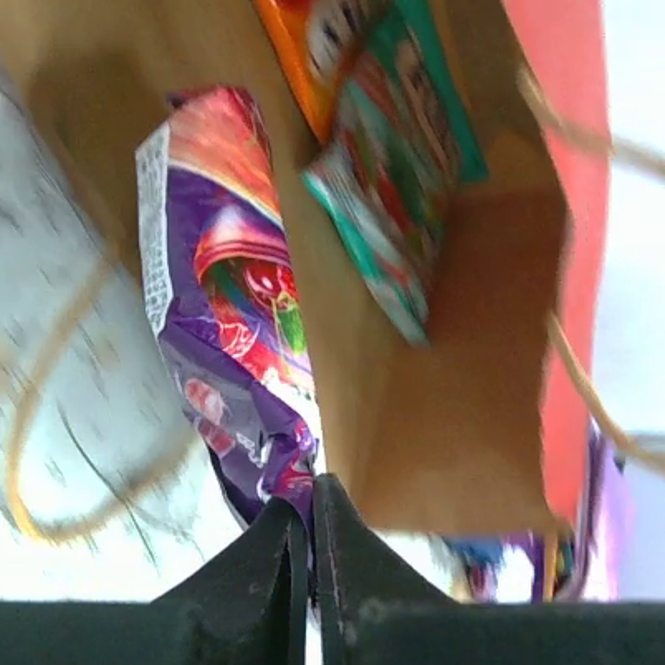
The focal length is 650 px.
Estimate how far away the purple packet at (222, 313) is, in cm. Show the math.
Actual span ~ 3.5 cm
Edge pixels: (152, 327), (297, 299)
Span in pixels = sqrt((297 - 152)**2 + (327 - 299)**2) = 148 px
Distance from the camera = focal length * actual span / span in pixels = 650 * 3.5 / 148 = 15.4 cm
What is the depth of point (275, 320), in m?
0.148
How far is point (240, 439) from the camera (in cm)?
14.2
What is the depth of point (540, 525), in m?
0.275
